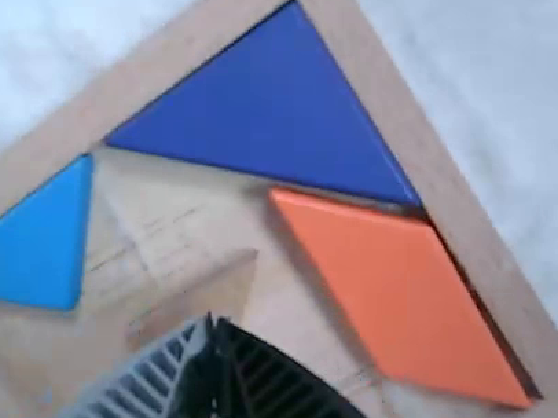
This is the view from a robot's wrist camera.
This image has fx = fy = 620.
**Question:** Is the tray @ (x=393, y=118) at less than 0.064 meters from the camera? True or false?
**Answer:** False

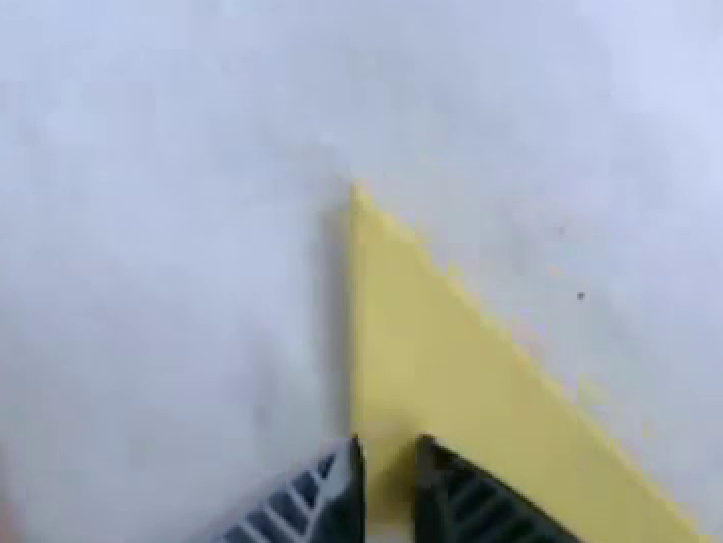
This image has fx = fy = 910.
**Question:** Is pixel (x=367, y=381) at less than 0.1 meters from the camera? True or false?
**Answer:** False

